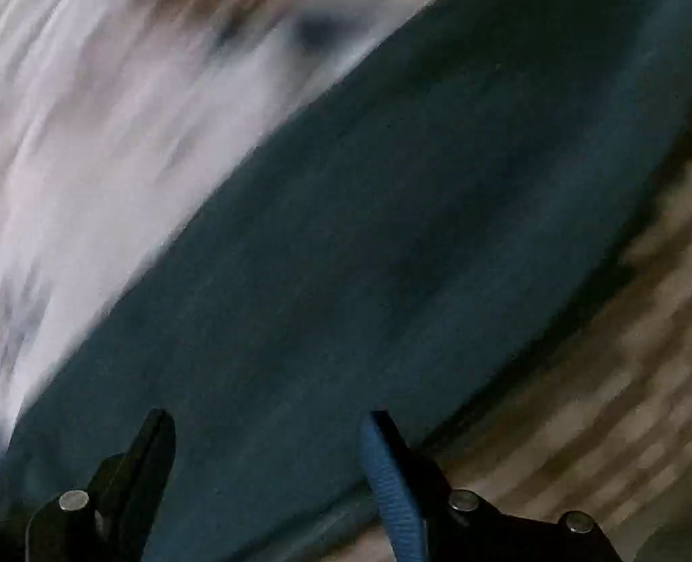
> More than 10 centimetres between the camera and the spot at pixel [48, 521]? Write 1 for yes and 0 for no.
0
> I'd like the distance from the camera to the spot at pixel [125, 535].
6.2 centimetres
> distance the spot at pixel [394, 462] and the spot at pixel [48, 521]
7.7 centimetres
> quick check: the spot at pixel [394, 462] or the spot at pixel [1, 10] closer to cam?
The spot at pixel [394, 462]
